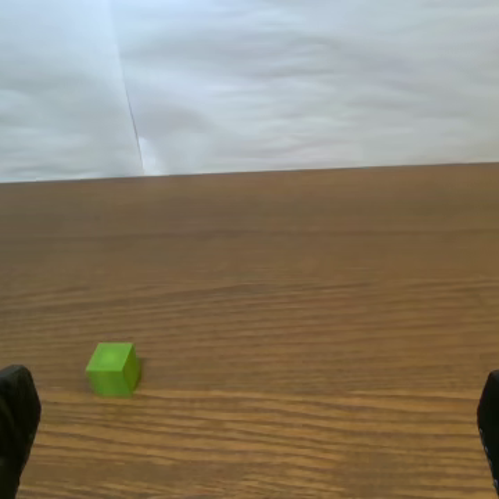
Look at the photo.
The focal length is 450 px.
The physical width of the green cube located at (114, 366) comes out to 3.5 centimetres.
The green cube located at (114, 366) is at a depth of 30.9 centimetres.
